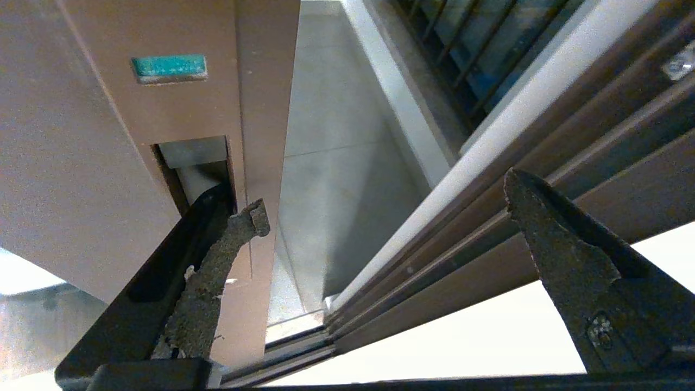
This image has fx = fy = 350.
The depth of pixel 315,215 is 1.3 m.
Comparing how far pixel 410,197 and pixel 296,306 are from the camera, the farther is pixel 410,197.
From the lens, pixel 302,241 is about 1.2 m away.
